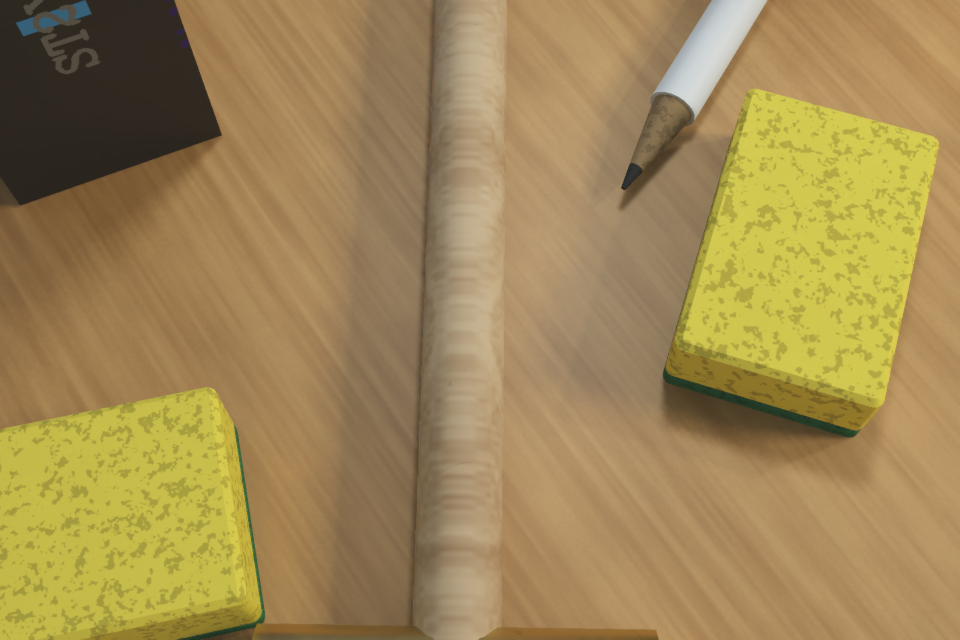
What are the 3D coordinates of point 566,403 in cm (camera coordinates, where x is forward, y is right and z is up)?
(39.5, 2.7, -2.6)

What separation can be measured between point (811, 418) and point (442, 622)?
13.0cm

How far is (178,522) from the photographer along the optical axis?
0.344 metres

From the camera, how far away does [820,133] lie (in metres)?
0.399

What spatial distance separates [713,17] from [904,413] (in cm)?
14.8

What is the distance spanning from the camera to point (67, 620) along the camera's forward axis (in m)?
0.334

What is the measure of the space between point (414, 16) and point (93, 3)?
0.132 m

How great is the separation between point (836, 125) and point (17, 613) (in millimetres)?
280

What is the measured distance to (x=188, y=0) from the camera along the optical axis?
457 millimetres

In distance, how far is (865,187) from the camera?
1.283 ft

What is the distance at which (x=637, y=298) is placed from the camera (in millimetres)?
410

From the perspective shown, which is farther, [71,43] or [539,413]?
[539,413]

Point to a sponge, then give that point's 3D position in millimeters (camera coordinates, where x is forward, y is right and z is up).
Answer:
[804,264], at (380, 97, 17)

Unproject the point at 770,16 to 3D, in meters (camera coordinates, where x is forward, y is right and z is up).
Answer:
(0.454, 0.104, 0.109)

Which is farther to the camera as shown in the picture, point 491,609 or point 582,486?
point 582,486

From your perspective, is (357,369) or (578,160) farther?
(578,160)

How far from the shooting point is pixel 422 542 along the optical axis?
14.07 inches

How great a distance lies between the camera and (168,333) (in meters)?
0.405
